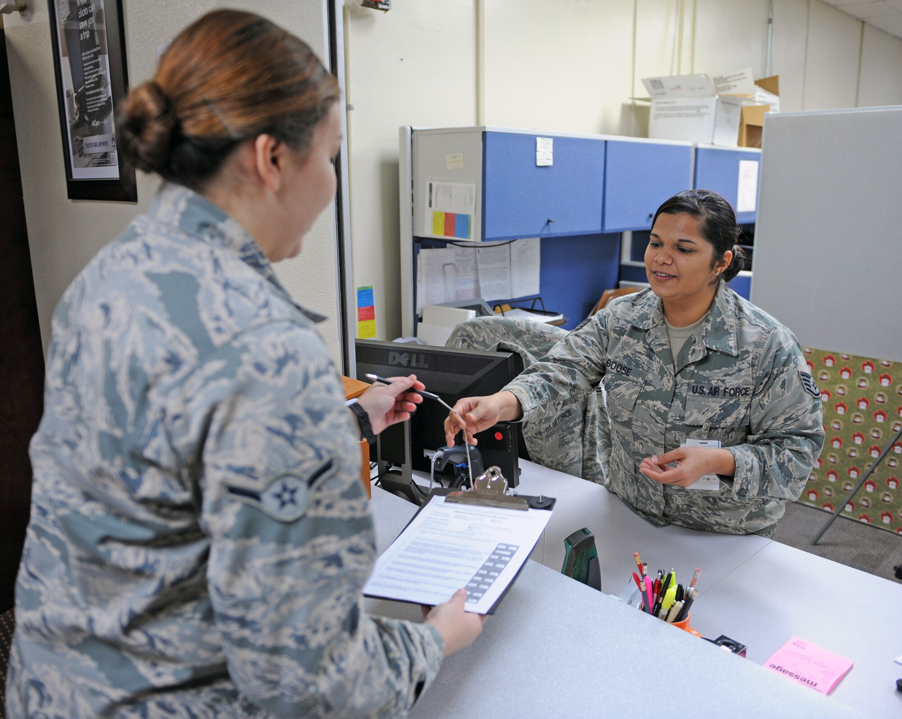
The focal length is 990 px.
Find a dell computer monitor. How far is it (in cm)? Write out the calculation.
Location: (450, 388)
Edges: (356, 347), (517, 442)
Apparent size = √((517 − 356)² + (442 − 347)²) = 187 px
Actual size ≈ 41.1 cm
Depth = focal length × actual size / apparent size = 990 × 41.1 / 187 = 217.6 cm
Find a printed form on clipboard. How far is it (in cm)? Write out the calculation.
Location: (459, 552)
Edges: (363, 587), (549, 518)
Apparent size = √((549 − 363)² + (587 − 518)²) = 198 px
Actual size ≈ 30.8 cm
Depth = focal length × actual size / apparent size = 990 × 30.8 / 198 = 154.0 cm
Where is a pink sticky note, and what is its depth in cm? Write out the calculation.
Location: (809, 665)
Edges: (772, 656), (844, 674)
Apparent size = √((844 − 772)² + (674 − 656)²) = 74 px
Actual size ≈ 12.2 cm
Depth = focal length × actual size / apparent size = 990 × 12.2 / 74 = 163.2 cm
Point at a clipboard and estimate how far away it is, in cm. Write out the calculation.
Location: (479, 501)
Edges: (363, 593), (553, 497)
Apparent size = √((553 − 363)² + (593 − 497)²) = 213 px
Actual size ≈ 35.6 cm
Depth = focal length × actual size / apparent size = 990 × 35.6 / 213 = 165.5 cm
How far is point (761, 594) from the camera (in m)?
1.822
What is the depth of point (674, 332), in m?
2.178
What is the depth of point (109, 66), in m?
1.967
